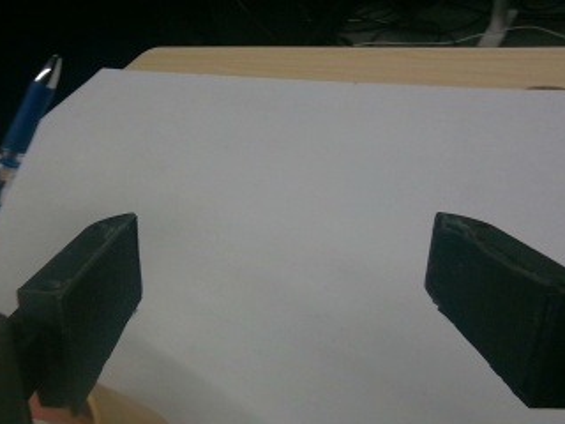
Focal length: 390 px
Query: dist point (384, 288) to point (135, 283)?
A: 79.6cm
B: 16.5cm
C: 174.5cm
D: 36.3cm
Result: B
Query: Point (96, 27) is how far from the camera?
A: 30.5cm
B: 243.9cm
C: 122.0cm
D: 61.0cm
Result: C
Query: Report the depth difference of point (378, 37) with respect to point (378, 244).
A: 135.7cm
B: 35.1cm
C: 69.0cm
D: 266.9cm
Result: A
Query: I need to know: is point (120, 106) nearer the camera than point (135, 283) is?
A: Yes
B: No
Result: B
